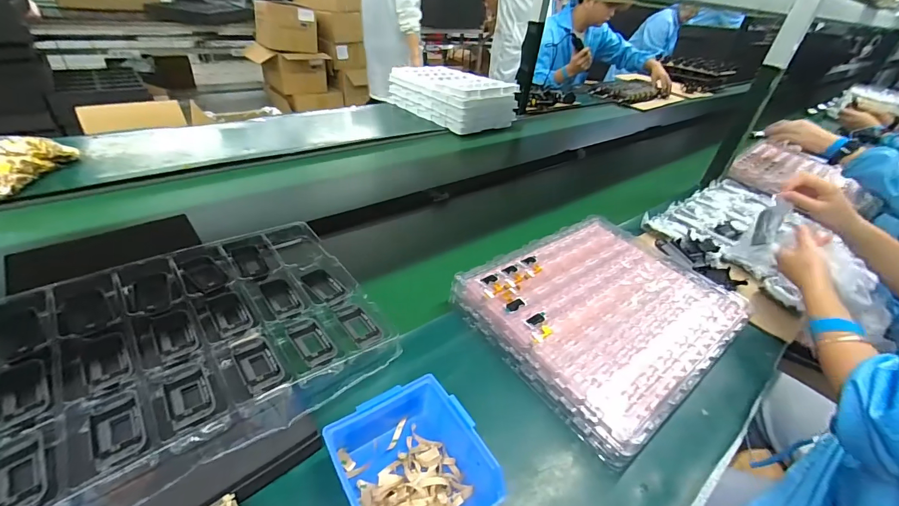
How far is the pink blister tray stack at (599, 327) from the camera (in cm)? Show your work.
Edges: (456, 274), (638, 455)
Real span ≈ 39.8 cm
Apparent span = √((638 - 456)² + (455 - 274)²) = 257 px
Focal length ≈ 380 px
Distance from the camera = focal length × real span / apparent span = 380 × 39.8 / 257 = 58.8 cm
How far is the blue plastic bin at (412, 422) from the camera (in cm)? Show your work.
Edges: (324, 443), (486, 445)
Real span ≈ 15.6 cm
Apparent span = √((486 - 324)² + (445 - 443)²) = 162 px
Distance from the camera = focal length × real span / apparent span = 380 × 15.6 / 162 = 36.6 cm
